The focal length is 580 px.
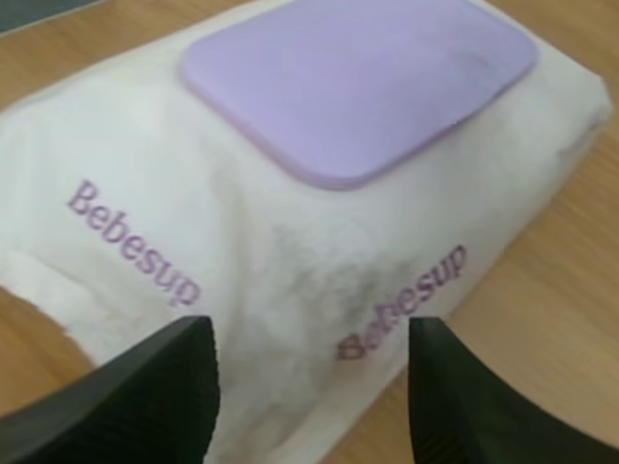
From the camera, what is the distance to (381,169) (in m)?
0.15

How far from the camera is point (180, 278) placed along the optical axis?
0.14 m

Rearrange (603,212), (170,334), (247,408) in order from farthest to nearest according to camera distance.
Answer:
(603,212) > (247,408) > (170,334)

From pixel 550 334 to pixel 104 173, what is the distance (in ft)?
0.57

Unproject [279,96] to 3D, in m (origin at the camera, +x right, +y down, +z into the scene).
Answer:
(-0.008, -0.037, 0.157)

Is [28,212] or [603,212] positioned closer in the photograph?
[28,212]

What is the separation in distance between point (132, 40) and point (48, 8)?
3.8cm

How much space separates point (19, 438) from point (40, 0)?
0.805 ft

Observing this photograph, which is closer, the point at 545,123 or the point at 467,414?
the point at 467,414

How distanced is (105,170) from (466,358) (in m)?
0.10

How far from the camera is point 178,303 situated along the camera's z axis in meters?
0.14

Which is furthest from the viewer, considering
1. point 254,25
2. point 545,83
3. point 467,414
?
point 545,83

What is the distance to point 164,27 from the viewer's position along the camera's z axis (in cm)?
29.0

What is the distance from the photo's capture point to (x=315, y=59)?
0.548ft

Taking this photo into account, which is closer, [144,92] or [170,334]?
[170,334]

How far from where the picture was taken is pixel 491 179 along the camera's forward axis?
0.566ft

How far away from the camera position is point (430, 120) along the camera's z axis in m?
0.16

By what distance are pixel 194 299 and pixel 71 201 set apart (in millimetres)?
42

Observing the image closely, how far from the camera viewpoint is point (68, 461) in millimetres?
73

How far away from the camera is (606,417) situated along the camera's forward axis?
0.684 feet

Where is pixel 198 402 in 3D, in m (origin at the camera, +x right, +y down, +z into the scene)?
(-0.021, 0.033, 0.116)

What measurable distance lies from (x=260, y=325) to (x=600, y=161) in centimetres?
23.1

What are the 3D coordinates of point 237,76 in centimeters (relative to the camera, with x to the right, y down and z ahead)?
(-2.0, -4.3, 15.9)
